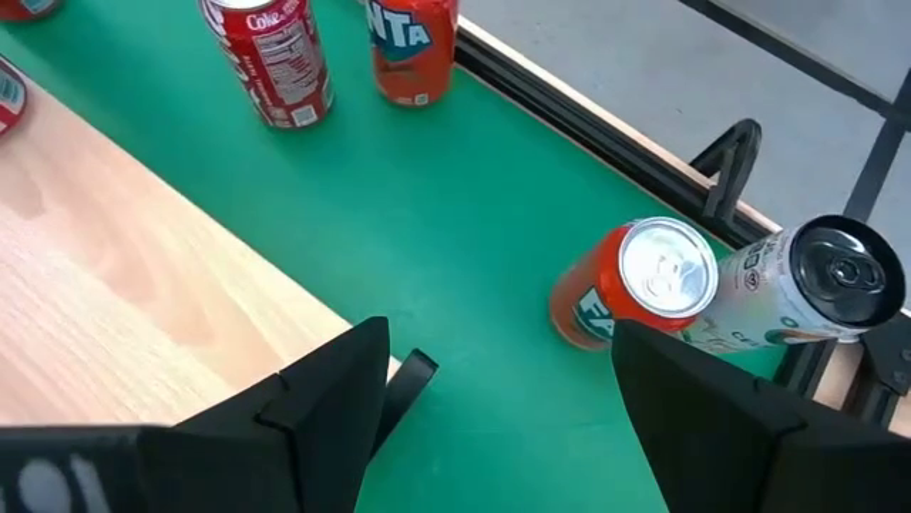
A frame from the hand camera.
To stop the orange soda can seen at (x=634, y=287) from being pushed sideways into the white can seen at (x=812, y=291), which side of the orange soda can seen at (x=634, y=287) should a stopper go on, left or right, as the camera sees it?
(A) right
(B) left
A

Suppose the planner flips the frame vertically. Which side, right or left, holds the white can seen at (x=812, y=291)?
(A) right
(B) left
A

